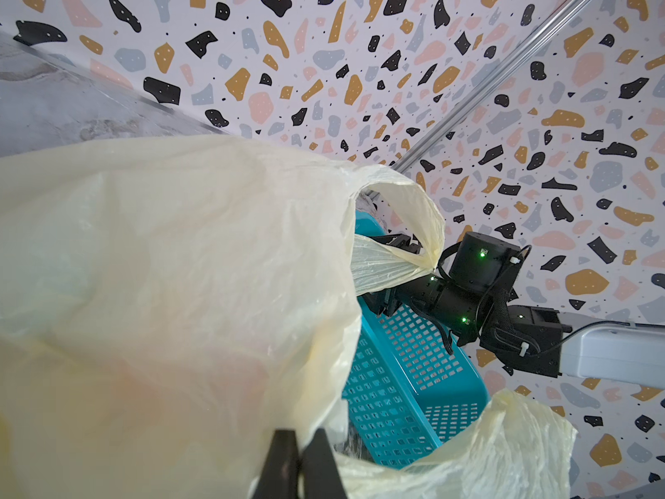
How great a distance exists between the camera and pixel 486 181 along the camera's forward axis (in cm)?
80.0

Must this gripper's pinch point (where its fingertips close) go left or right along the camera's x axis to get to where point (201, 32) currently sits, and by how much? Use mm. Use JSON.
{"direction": "left", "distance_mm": 189}

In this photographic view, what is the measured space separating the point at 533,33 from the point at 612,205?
0.410 m

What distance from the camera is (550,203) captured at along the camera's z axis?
726 millimetres

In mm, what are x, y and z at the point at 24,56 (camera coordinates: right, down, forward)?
(-364, -214, 303)

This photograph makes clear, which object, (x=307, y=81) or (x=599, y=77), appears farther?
(x=599, y=77)

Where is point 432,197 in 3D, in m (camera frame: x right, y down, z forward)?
(0.290, -0.141, 0.875)

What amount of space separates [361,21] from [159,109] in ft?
1.243

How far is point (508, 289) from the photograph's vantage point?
35.6 cm

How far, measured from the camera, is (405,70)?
652mm

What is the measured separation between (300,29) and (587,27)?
65.8cm

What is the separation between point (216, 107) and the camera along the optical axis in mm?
515

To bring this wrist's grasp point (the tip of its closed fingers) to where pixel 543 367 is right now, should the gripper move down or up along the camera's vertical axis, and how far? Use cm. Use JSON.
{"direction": "down", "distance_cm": 7.0}

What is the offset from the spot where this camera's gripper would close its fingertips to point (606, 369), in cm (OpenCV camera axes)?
(29.4, 6.2, 22.6)

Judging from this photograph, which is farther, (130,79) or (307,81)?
(307,81)

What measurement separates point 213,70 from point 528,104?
74.3cm

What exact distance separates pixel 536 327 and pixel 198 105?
599 mm

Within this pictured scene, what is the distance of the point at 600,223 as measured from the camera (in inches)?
26.66

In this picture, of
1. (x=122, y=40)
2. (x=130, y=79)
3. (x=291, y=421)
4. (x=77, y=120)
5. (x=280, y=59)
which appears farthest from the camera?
(x=280, y=59)

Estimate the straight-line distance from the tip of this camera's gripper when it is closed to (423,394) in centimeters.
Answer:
52.9

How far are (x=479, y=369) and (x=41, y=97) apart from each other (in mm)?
971

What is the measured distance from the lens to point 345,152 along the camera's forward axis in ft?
2.536

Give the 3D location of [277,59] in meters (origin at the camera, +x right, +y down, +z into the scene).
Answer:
(-0.100, -0.314, 0.503)

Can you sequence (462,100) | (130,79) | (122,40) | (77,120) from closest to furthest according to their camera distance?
(77,120), (122,40), (130,79), (462,100)

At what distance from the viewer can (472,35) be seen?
658 mm

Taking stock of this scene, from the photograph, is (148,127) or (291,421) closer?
(291,421)

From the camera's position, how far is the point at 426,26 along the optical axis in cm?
59.2
